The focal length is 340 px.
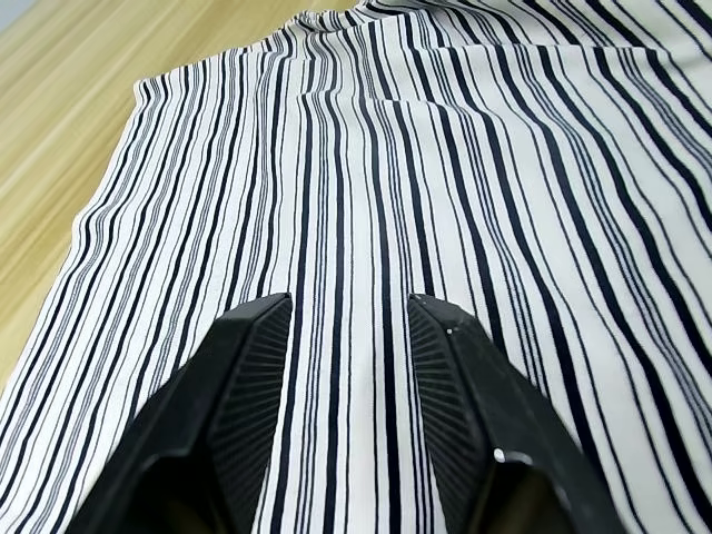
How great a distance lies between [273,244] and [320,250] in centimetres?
3.1

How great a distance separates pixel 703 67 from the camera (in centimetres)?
17.0

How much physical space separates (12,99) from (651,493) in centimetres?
65.8

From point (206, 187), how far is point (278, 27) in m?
0.176

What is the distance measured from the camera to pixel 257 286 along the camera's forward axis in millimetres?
181

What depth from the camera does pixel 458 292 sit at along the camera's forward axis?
5.91 inches

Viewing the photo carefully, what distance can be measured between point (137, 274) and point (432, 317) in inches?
7.81

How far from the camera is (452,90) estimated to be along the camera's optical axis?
210 millimetres

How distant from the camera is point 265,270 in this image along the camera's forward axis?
0.608 ft

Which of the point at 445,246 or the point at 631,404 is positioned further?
the point at 445,246

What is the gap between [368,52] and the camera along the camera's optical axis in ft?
0.802

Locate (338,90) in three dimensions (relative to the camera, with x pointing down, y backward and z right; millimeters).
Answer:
(-137, -237, -14)

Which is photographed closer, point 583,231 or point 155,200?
point 583,231

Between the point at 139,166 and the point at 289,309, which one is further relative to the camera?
the point at 139,166

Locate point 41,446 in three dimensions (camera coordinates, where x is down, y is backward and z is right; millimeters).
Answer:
(81, -167, -160)

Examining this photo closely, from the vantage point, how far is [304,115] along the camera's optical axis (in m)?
0.234

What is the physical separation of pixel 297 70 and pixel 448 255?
0.200 meters

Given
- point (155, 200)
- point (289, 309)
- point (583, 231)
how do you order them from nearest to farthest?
1. point (289, 309)
2. point (583, 231)
3. point (155, 200)

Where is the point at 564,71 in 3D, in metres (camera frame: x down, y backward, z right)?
(-0.123, -0.193, 0.119)

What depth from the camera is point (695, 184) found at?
0.145 metres

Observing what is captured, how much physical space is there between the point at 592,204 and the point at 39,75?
612 mm

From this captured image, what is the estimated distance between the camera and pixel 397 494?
124mm

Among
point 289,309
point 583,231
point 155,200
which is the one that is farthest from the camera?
point 155,200
